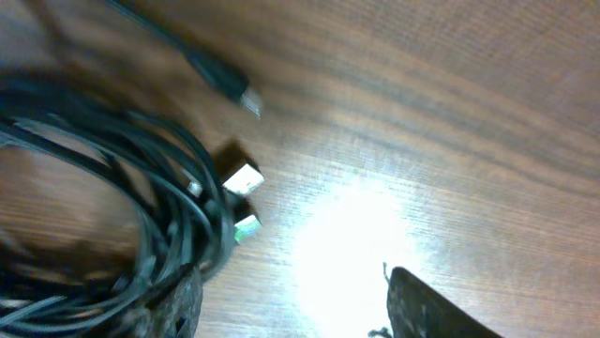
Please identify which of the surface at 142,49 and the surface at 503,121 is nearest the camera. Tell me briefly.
The surface at 142,49 is closer.

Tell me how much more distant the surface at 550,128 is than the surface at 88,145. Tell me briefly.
Just about 42 millimetres.

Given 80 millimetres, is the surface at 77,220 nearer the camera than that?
Nope

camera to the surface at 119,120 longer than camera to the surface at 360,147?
Nope

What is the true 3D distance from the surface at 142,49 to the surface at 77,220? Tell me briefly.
Approximately 72 millimetres.

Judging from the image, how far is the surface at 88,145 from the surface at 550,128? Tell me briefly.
My estimate is 201 millimetres.

